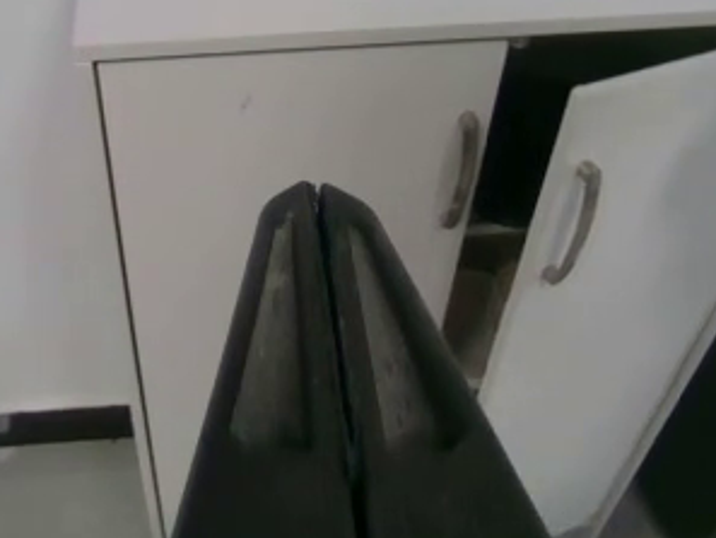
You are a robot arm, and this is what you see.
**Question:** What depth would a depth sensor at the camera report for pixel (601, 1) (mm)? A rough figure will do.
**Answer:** Approx. 474mm.

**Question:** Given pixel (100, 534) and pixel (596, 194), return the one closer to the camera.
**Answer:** Pixel (596, 194).

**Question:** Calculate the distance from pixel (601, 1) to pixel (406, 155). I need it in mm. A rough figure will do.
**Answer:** Approx. 143mm.

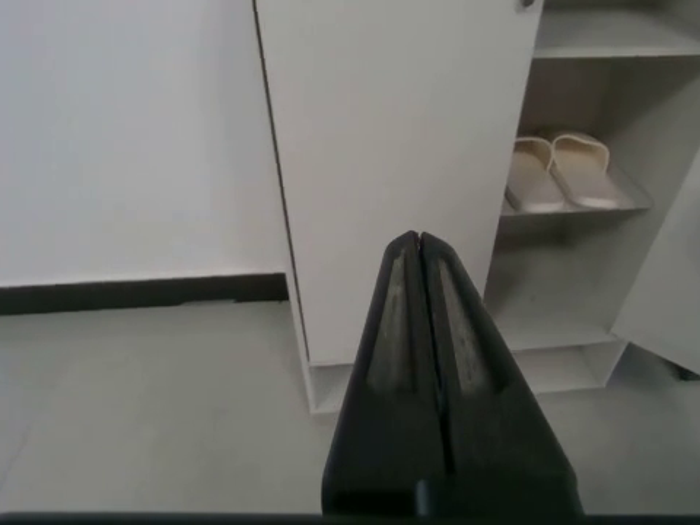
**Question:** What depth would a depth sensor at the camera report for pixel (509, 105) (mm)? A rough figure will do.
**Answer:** Approx. 432mm.

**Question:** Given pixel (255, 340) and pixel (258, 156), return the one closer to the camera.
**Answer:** Pixel (258, 156).

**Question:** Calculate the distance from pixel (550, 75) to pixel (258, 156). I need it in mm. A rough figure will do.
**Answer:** Approx. 450mm.

